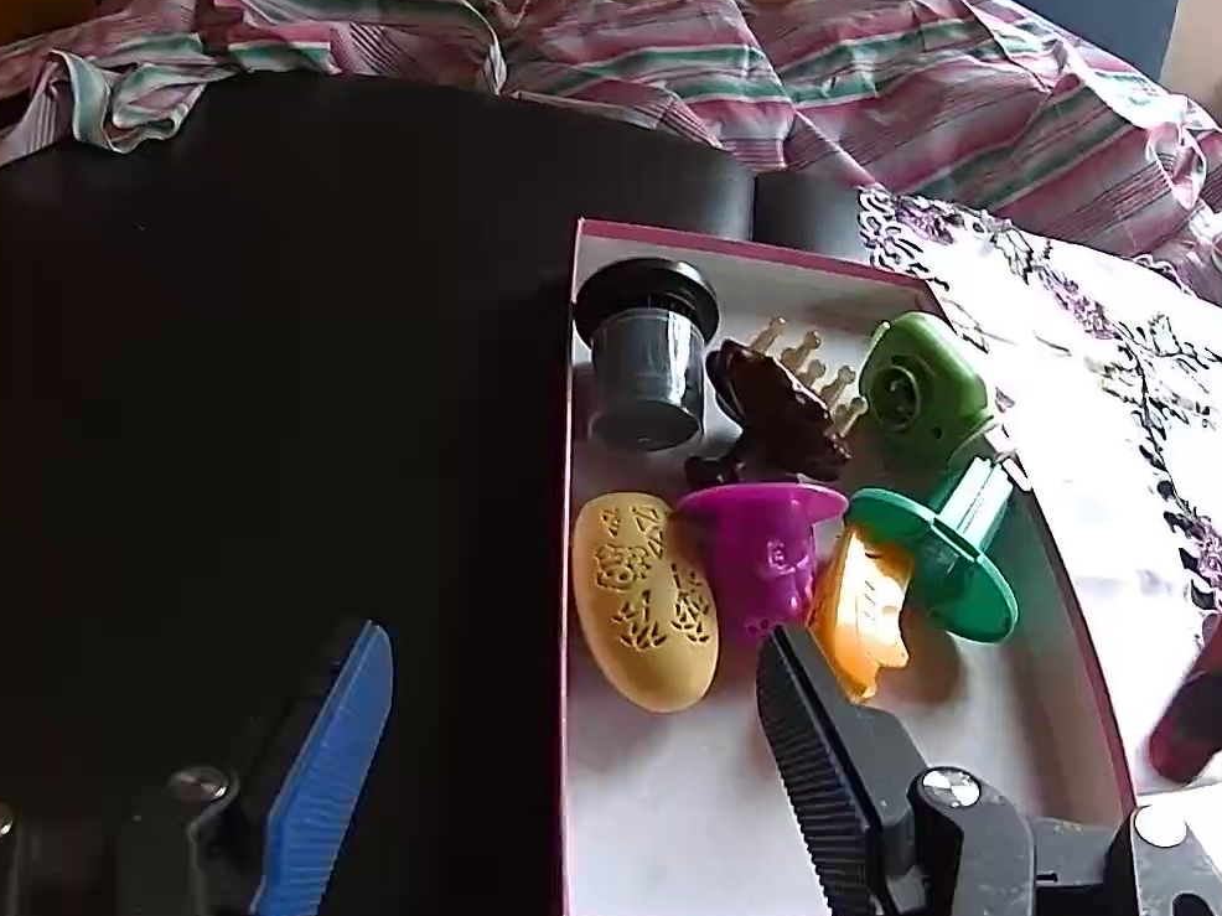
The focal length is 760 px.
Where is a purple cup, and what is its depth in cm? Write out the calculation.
Position in the image: (759, 559)
Edges: (752, 481), (804, 619)
Span in the image = sqrt((804 - 752)^2 + (619 - 481)^2) = 147 px
Physical span: about 4.7 cm
Depth = focal length * physical span / span in the image = 760 * 4.7 / 147 = 24.3 cm
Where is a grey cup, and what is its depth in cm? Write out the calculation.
Position in the image: (647, 361)
Edges: (639, 258), (666, 450)
Span in the image = sqrt((666 - 639)^2 + (450 - 258)^2) = 194 px
Physical span: about 7.5 cm
Depth = focal length * physical span / span in the image = 760 * 7.5 / 194 = 29.4 cm
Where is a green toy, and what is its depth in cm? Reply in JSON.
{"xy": [926, 386], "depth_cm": 28.7}
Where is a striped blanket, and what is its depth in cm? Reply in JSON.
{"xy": [579, 26], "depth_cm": 64.9}
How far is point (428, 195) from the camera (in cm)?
42.1
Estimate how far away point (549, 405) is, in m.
0.318
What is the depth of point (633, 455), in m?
0.291
